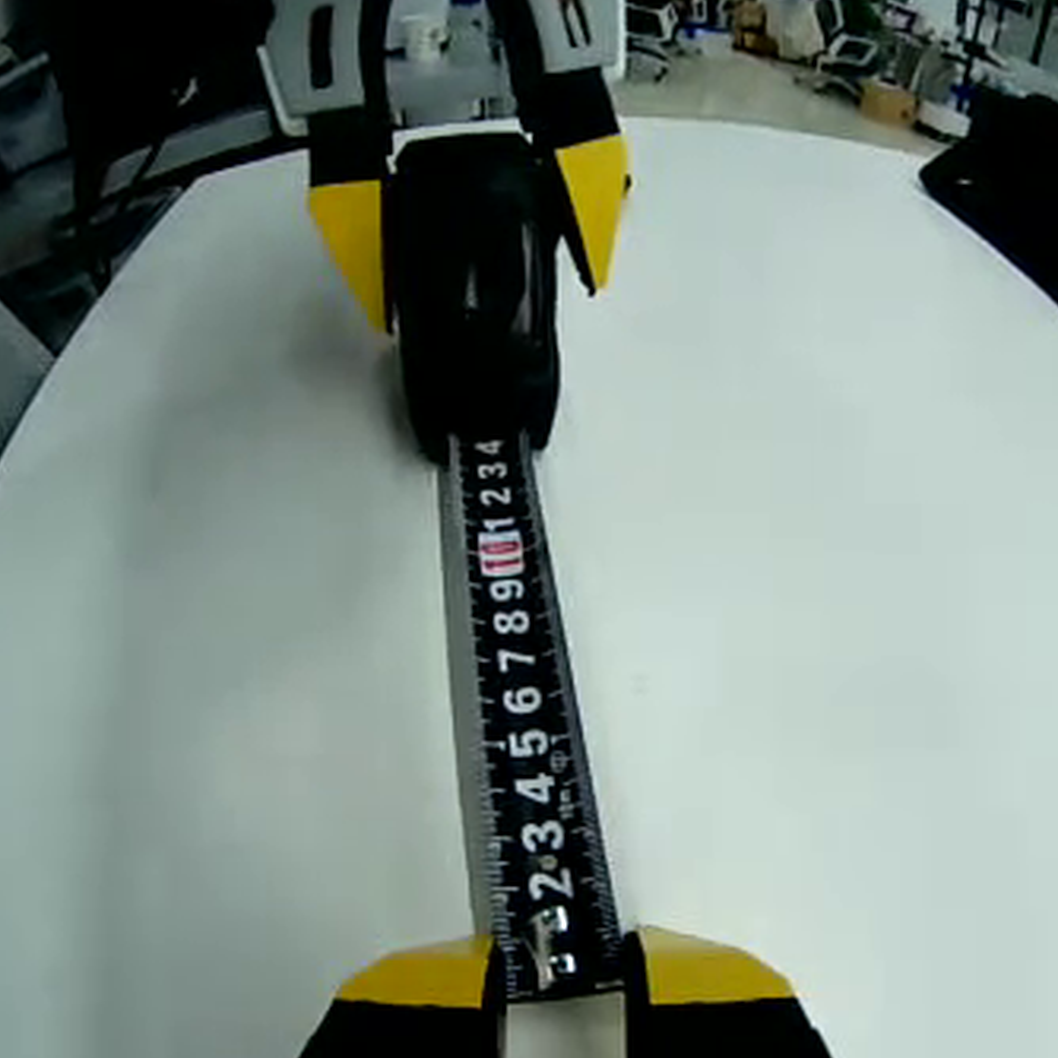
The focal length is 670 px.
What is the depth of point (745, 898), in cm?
12.9
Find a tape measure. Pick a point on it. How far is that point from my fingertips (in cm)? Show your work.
Where the fingertips would meet: at (566, 929), depth: about 12.5 cm
Tape measure: at (543, 875), depth: about 12.4 cm
Ahead = object depth - fingertip depth = 12.4 - 12.5 = -0.1 cm
Right of the fingertips: about -0.5 cm
Down from the fingertips: about -1.3 cm
Distance = sqrt(ahead^2 + right^2 + down^2) = sqrt((-0.1)^2 + (-0.5)^2 + (-1.3)^2) = 1.4 cm
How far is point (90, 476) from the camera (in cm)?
20.1
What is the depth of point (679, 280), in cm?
26.0
